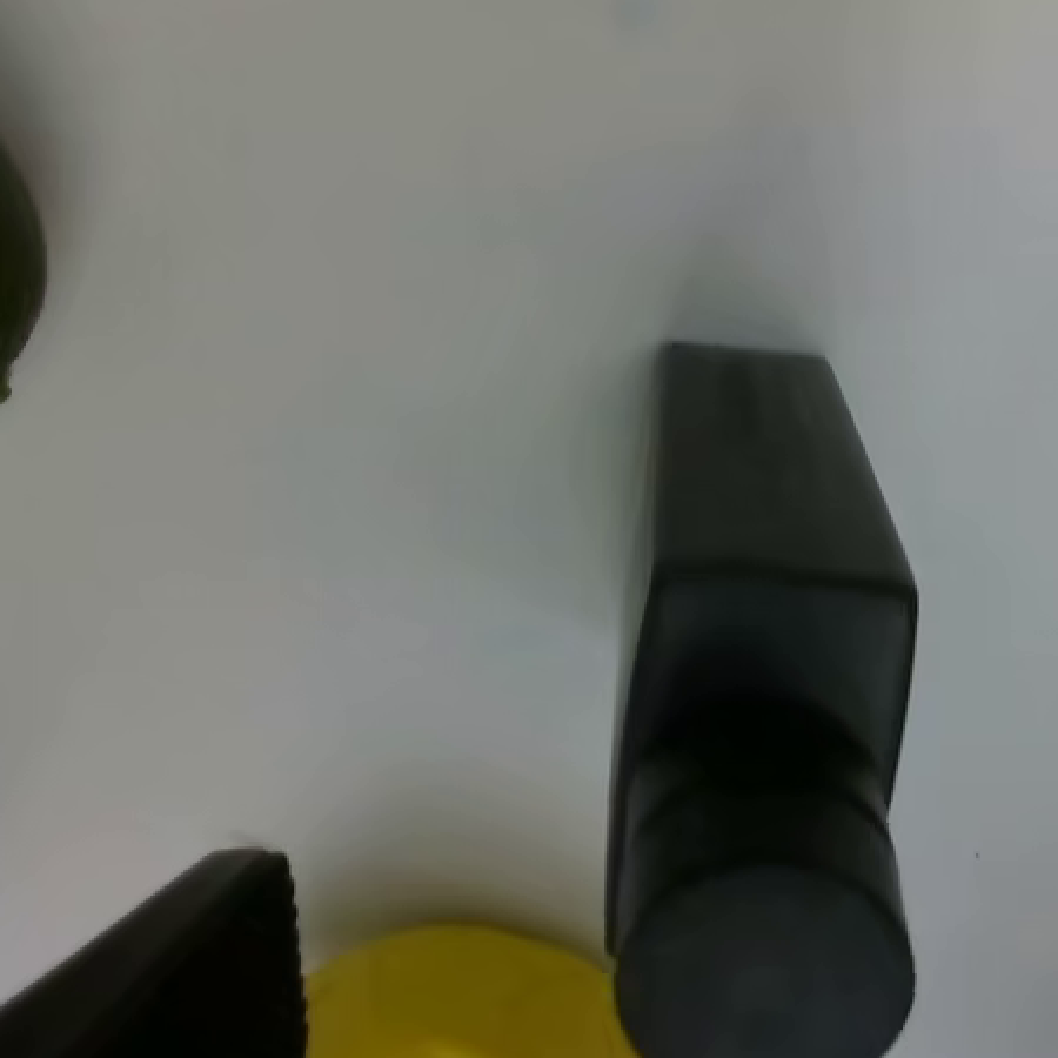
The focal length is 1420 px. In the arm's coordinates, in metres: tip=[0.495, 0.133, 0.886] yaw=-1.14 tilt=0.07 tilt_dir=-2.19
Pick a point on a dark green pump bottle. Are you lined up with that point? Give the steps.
Dark green pump bottle: at (774, 497)
Going straight down, the gripper lands at: (740, 630)
Offset right in the image ≈ 0.006 m
Offset up in the image ≈ 0.006 m
Image right, in the arm's axes = (cos(yaw), sin(yaw)) = (cos(-1.14), sin(-1.14)) = (0.418, -0.909)
Image up, in the arm's axes = (-sin(yaw), cos(yaw)) = (0.909, 0.418)
Move = offset right * image right + offset up * image up = 0.006 * (0.418, -0.909) + 0.006 * (0.909, 0.418) = (0.008, -0.003) m
Target = tip + move = (0.495, 0.133) + (0.008, -0.003) = (0.503, 0.130) m
Length of the move = sqrt(0.008^2 + (-0.003)^2) = 0.009 m
Lined up (within 0.02 m)? 0.009 < 0.02, so yes
